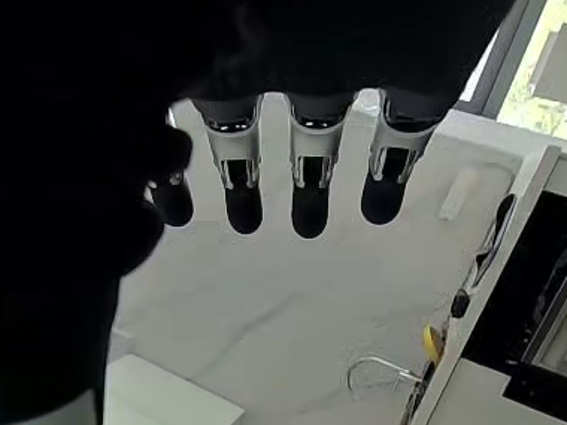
Depth-wise, of the spot at pixel <182, 211> and the spot at pixel <96, 407>, the nearer is the spot at pixel <96, 407>.
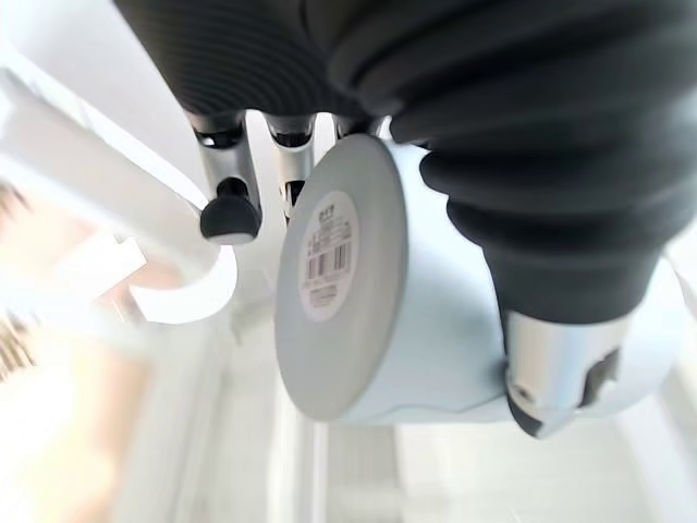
Depth-wise, of the spot at pixel <355, 282> and the spot at pixel <606, 293>, the nearer is the spot at pixel <606, 293>.
